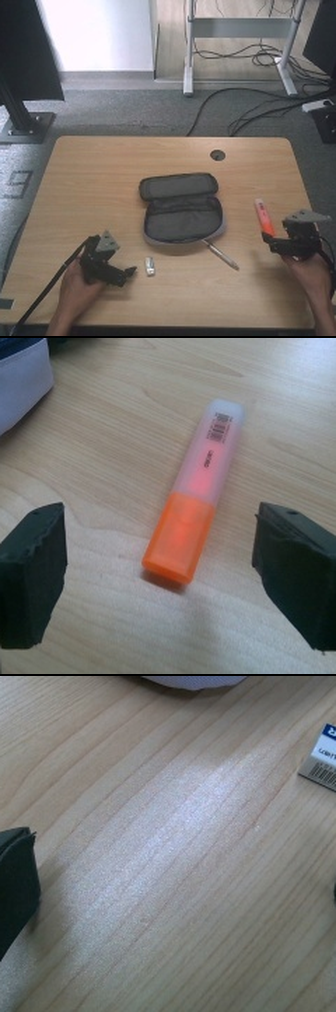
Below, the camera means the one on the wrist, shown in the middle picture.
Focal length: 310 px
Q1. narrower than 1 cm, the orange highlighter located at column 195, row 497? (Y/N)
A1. N

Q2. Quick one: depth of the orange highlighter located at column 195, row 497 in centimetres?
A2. 15.1 cm

